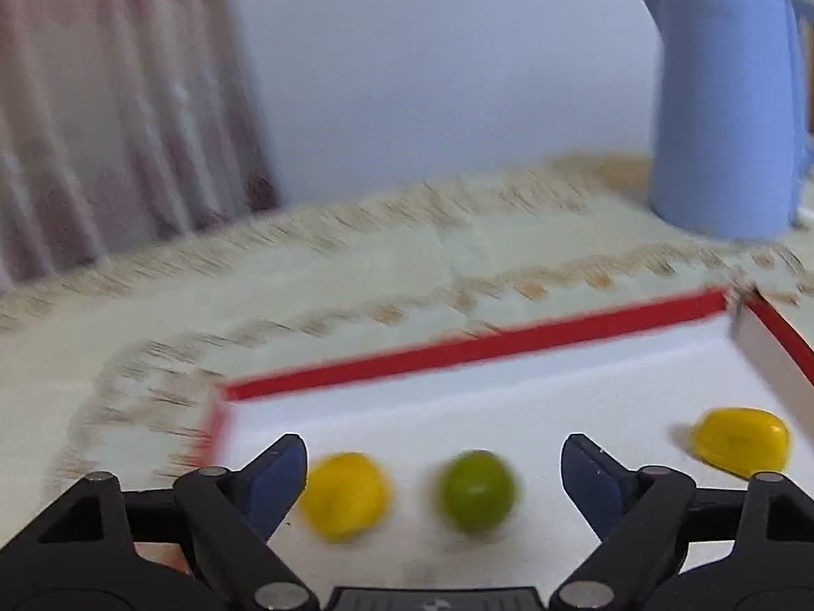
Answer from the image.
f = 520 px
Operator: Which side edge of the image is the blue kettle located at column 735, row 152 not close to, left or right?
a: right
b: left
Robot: b
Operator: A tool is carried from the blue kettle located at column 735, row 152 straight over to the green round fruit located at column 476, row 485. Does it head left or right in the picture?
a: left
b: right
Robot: a
